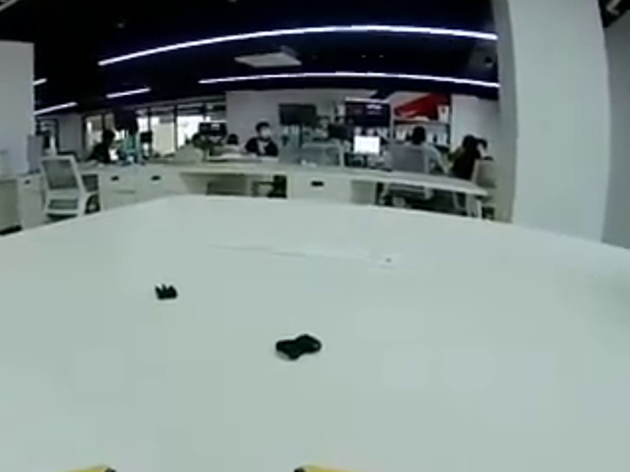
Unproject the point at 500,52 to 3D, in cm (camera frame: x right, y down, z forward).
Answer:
(140.7, -134.2, 264.7)

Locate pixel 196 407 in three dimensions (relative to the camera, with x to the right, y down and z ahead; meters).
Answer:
(-0.067, 0.100, 0.224)

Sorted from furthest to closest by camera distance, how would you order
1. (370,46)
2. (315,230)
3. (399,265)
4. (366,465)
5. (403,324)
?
1. (370,46)
2. (315,230)
3. (399,265)
4. (403,324)
5. (366,465)

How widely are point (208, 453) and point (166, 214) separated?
2.849 ft

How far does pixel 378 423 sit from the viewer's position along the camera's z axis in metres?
0.23

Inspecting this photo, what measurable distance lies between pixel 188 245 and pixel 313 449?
525 mm

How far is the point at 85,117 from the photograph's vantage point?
5375mm

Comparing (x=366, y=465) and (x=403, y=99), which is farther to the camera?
(x=403, y=99)

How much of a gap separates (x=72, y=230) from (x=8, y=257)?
0.25 m

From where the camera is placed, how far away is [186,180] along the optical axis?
312.1cm

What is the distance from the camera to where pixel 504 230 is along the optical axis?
1158mm

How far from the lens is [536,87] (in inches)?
88.95

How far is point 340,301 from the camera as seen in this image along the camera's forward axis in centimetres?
44.7

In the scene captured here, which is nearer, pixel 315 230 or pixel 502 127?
pixel 315 230

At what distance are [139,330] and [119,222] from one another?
64.8cm

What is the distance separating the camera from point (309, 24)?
465.9 centimetres

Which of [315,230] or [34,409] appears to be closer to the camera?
[34,409]

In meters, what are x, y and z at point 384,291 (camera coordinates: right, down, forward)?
(0.083, 0.063, 0.496)

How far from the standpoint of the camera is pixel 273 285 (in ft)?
1.60

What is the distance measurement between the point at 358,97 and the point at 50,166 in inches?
166.95

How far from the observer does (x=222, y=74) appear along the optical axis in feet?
18.33

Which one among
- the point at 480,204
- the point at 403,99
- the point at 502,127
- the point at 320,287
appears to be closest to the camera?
the point at 320,287

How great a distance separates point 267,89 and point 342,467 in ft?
19.80
